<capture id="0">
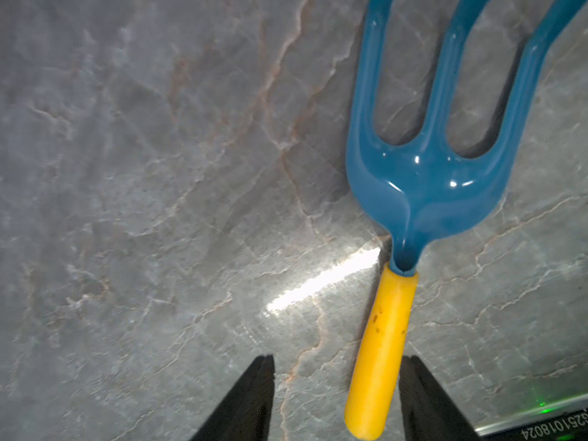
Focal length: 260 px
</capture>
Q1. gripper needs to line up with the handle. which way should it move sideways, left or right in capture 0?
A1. right

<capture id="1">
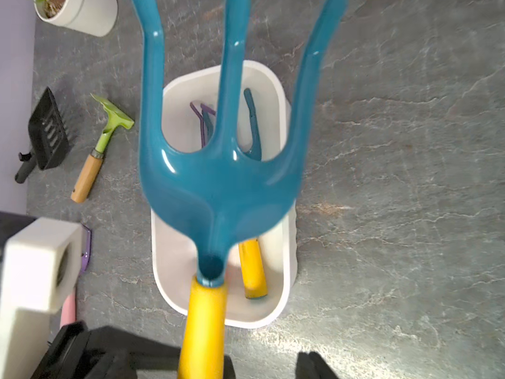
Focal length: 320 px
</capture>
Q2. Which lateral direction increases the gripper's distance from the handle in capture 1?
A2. right

